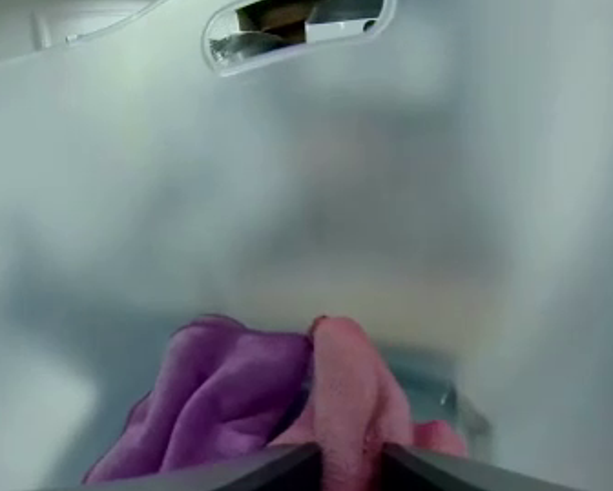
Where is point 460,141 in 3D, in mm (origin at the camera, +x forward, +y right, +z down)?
(177, 105, -78)

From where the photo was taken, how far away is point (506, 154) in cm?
16.5

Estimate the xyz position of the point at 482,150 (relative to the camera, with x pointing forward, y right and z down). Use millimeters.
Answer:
(172, 119, -73)

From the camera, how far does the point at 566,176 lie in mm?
147

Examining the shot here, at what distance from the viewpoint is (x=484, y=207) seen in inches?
6.90

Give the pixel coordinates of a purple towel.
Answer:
(216, 396)

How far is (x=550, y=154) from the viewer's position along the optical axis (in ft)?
0.49

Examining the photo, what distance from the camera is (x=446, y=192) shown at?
186 millimetres

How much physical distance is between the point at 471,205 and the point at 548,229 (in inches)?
2.39

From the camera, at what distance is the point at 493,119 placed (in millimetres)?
166

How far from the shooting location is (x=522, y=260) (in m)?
0.17

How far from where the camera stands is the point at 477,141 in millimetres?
173

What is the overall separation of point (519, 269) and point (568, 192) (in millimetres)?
68
